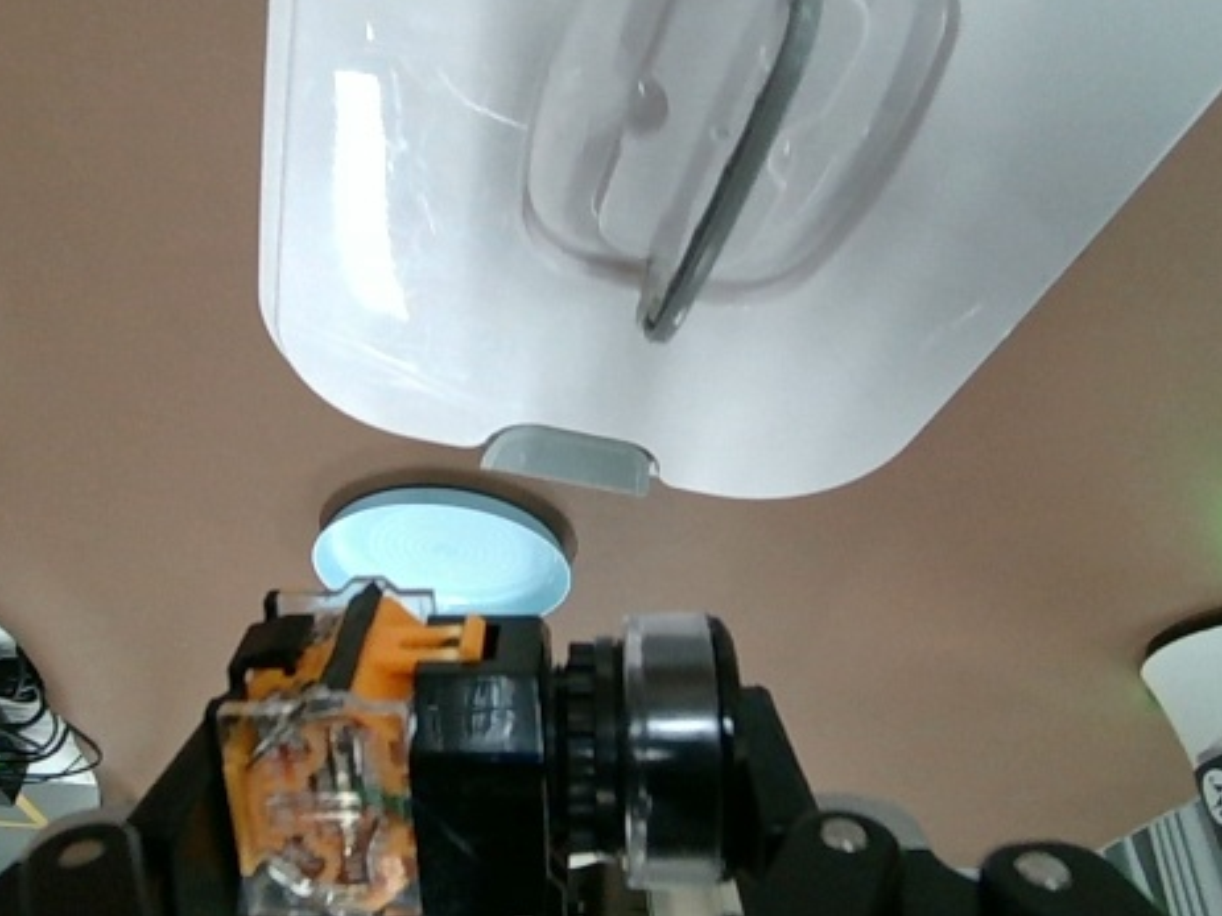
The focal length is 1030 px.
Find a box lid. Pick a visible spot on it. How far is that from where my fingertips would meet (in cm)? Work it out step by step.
Where the fingertips would meet: at (492, 727), depth ~ 16.4 cm
Box lid: at (476, 35), depth ~ 25.4 cm
Forward = object depth - fingertip depth = 25.4 - 16.4 = 9.0 cm
Right of the fingertips ~ -1.0 cm
Down from the fingertips ~ -13.9 cm
Straight-line distance = sqrt(forward**2 + right**2 + down**2) = sqrt(9.0**2 + (-1.0)**2 + (-13.9)**2) = 16.6 cm
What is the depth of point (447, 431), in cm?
37.3
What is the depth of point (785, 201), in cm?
28.9
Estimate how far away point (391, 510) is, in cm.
68.6
